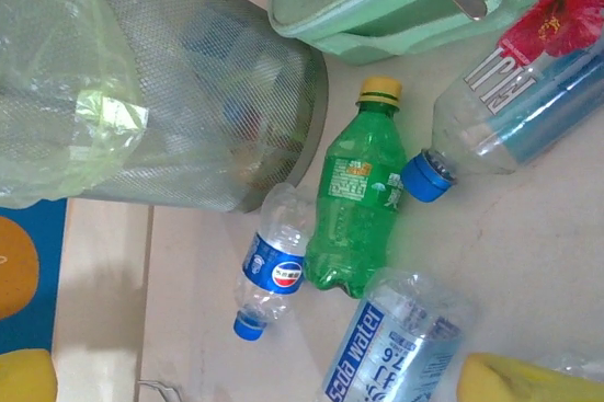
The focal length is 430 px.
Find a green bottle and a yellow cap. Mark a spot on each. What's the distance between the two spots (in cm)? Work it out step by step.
Green bottle: at (359, 194), depth ≈ 29.9 cm
Yellow cap: at (378, 88), depth ≈ 31.1 cm
Difference in the image plane ≈ 8.0 cm
Depth difference = 31.1 − 29.9 = 1.2 cm
Distance = √(difference in the image plane² + depth difference²) = √(8.0² + 1.2²) = 8.1 cm
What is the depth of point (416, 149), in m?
0.326
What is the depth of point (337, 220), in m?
0.309
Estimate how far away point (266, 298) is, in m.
0.386
